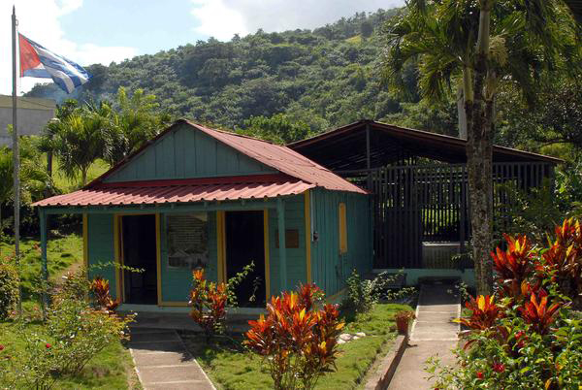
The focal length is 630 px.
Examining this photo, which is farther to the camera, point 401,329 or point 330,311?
point 401,329

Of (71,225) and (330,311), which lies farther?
(71,225)

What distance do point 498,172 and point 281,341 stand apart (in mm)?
10799

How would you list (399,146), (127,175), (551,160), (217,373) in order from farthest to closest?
(399,146), (551,160), (127,175), (217,373)

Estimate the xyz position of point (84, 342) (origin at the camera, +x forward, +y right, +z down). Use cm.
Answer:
(741, -242, 173)

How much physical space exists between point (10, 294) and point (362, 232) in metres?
8.03

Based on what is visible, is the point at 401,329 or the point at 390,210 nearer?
the point at 401,329

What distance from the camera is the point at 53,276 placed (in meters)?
15.6

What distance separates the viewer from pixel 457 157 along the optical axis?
713 inches

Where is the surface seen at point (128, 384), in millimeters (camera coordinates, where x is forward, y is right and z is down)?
(7770, -1997, 2331)

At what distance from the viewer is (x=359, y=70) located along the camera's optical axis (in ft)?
261

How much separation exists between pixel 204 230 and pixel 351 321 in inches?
126

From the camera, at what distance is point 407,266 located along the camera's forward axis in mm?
16016

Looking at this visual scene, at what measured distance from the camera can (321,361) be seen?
637cm

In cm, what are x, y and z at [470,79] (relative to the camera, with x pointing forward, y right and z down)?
(1015, 289, -186)

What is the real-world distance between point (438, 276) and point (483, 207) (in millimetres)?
6354

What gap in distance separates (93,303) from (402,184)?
8320 millimetres

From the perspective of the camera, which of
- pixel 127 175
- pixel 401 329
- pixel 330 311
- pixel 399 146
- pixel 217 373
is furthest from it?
pixel 399 146

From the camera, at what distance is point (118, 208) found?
11016 millimetres

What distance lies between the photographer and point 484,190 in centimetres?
945

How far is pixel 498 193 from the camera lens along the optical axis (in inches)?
621

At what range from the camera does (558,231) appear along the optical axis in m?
6.42

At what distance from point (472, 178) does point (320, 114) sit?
211 feet
